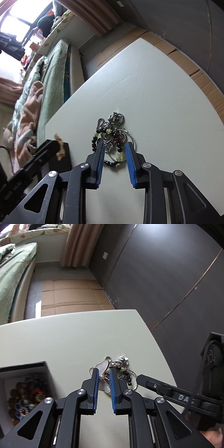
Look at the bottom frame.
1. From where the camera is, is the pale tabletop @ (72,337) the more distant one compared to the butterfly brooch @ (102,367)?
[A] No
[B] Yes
[B] Yes
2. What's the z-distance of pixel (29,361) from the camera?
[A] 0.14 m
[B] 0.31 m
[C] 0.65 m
[A] 0.14 m
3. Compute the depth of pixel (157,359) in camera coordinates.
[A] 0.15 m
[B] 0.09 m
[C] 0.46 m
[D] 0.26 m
[D] 0.26 m
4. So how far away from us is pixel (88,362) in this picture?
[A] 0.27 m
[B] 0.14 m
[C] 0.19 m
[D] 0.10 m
[C] 0.19 m
